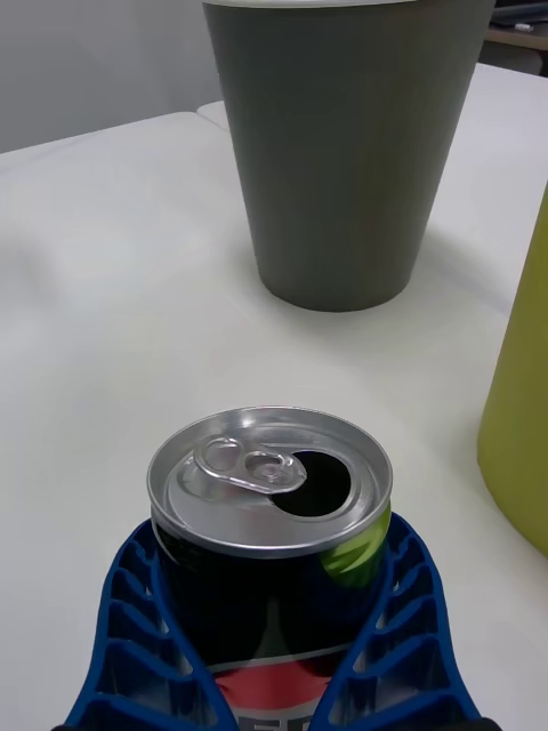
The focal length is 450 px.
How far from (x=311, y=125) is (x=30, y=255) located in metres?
0.368

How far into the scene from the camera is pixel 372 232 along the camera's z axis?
0.348 metres

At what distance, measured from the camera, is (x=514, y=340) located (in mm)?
225

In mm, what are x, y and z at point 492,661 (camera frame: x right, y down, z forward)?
(110, 144, 217)

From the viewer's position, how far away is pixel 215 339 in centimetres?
39.1

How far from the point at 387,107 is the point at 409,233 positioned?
11.3 cm

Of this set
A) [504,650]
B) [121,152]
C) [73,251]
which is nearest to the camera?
[504,650]

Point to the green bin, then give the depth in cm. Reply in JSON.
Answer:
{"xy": [518, 422], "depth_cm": 23.2}

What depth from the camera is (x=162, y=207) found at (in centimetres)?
57.5

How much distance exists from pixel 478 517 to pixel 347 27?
28.9cm

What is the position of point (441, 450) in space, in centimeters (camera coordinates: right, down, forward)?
(11.6, 5.5, 30.3)

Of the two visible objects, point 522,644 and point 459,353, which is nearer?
point 522,644

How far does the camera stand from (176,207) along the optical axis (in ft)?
1.880

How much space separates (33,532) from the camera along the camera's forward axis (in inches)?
10.61

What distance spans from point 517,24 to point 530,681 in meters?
1.801

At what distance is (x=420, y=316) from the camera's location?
0.398 meters

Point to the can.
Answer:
(272,537)

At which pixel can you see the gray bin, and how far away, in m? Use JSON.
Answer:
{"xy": [343, 144], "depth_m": 0.293}

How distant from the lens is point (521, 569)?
24.7 cm

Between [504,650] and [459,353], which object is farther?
[459,353]
